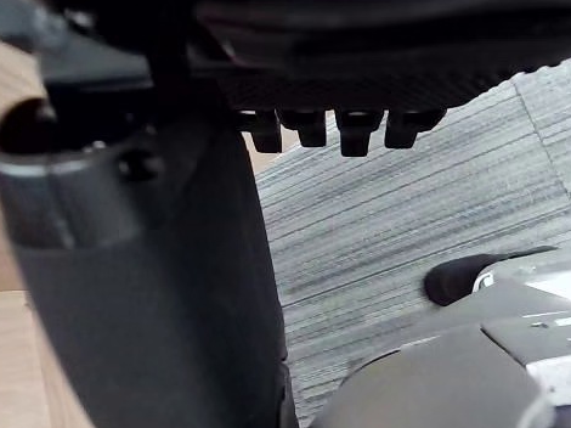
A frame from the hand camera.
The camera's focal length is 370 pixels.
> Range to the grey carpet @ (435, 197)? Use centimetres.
Approximately 56.3 centimetres.
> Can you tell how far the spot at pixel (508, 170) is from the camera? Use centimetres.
Approximately 52.5 centimetres.
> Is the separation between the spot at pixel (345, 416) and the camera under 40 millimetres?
No.
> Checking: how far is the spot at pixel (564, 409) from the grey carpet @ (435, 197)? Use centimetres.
Approximately 54.0 centimetres.
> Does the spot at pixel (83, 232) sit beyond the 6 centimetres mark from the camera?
No.
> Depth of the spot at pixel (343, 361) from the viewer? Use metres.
Approximately 0.598 metres.
